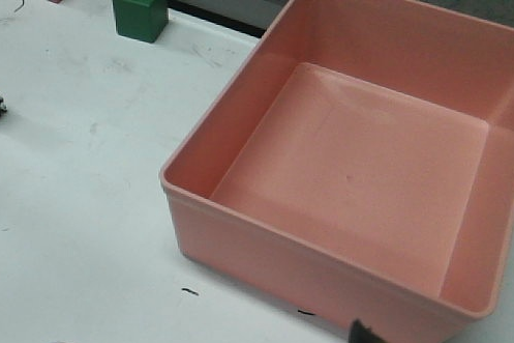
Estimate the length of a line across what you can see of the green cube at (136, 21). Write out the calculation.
Real size ≈ 6.1 cm
Endpoints: (116, 21), (167, 21)
Size in the image = 167 − 116 = 51 px
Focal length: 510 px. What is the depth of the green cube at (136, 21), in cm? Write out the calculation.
Distance from the camera = focal length × real size ÷ size in the image = 510 × 6.1 ÷ 51 = 61.0 cm
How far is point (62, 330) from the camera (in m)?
0.411
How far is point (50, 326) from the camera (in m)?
0.412
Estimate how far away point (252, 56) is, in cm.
44.9
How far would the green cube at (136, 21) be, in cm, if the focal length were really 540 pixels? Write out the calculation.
Distance from the camera = focal length × real size ÷ size in the image = 540 × 6.1 ÷ 51 = 64.6 cm
